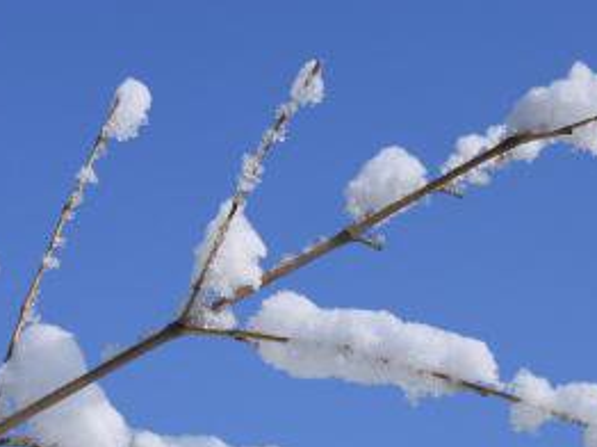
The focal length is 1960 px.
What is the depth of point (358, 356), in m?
0.471
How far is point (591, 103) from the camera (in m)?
0.475
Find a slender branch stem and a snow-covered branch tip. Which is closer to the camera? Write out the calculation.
Slender branch stem: at (299, 265), depth ≈ 45.5 cm
Snow-covered branch tip: at (87, 176), depth ≈ 50.5 cm
Depths: 45.5 < 50.5
Answer: slender branch stem
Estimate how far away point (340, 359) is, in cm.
47.3
